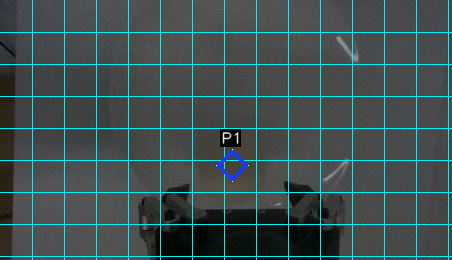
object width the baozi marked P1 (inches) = 3
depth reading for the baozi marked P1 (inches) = 12
